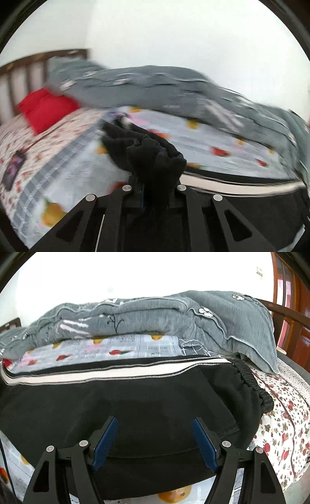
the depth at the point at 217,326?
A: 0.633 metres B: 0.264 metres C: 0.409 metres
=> C
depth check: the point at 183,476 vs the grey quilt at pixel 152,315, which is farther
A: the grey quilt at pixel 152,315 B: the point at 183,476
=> A
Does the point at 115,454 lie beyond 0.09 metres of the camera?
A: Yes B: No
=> A
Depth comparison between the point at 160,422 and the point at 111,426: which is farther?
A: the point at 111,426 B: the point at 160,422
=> B
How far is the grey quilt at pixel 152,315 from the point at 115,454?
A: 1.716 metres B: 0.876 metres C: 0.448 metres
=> C
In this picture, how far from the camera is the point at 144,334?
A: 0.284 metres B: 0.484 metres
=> B
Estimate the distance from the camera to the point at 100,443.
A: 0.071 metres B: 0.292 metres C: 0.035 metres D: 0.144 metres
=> A
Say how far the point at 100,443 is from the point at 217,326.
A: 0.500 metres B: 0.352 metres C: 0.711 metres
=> A
